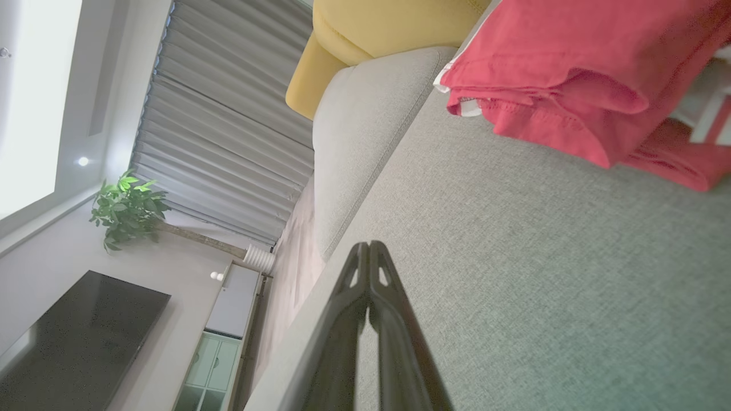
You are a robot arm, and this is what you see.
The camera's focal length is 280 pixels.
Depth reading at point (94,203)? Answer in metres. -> 2.77 metres.
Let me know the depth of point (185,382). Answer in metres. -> 1.89 metres.
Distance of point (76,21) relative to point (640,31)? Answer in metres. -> 3.41 metres.
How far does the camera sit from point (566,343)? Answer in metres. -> 0.13 metres.
